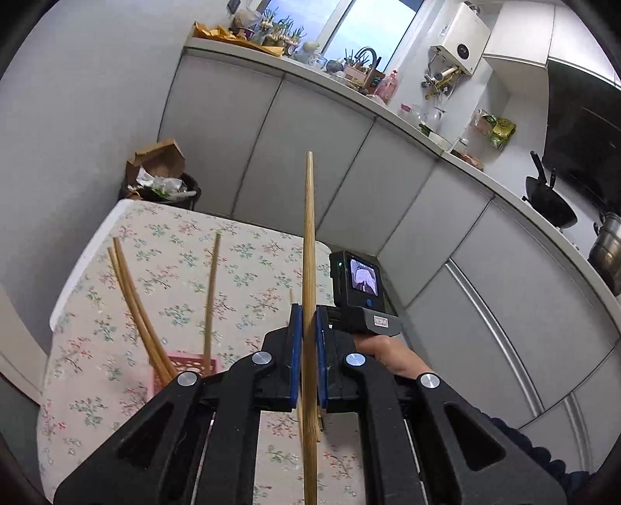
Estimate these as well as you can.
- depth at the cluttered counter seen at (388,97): 125.4 cm
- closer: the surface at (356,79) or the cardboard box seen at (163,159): The cardboard box seen at (163,159)
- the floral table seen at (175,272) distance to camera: 38.7 cm
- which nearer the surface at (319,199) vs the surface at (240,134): The surface at (240,134)
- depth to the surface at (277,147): 86.0 cm
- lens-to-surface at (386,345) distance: 26.0 cm
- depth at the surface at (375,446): 4.1 cm
